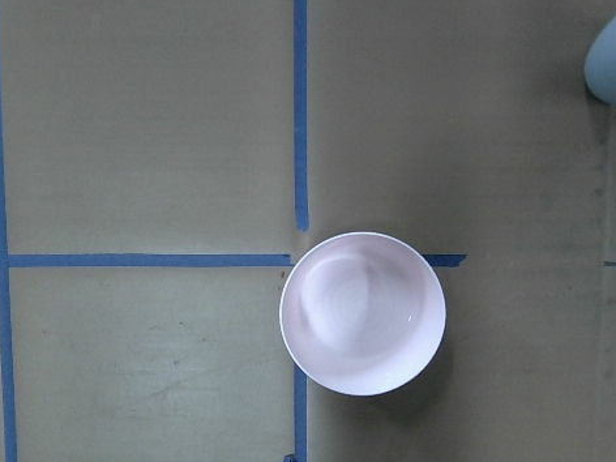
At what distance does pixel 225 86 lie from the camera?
468 mm

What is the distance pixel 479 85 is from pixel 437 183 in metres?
0.08

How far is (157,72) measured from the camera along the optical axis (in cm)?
46.9

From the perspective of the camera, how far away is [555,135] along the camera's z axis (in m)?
0.46

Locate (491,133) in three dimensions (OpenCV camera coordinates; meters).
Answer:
(0.140, -0.074, 0.465)

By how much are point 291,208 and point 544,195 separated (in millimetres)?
195

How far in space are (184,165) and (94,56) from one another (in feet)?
0.35

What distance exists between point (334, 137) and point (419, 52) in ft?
0.29

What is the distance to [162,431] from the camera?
1.587 feet

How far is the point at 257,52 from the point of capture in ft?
1.53

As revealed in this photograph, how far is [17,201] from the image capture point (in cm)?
47.7

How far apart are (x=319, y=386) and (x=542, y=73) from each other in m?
0.30

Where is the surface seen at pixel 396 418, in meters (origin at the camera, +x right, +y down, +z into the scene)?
(0.071, 0.150, 0.478)

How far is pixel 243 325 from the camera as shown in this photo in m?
0.48

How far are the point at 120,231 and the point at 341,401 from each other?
221 mm

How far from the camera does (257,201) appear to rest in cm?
47.2

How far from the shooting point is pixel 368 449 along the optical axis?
0.48m

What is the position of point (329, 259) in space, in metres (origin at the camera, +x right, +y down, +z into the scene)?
(0.017, 0.022, 0.464)
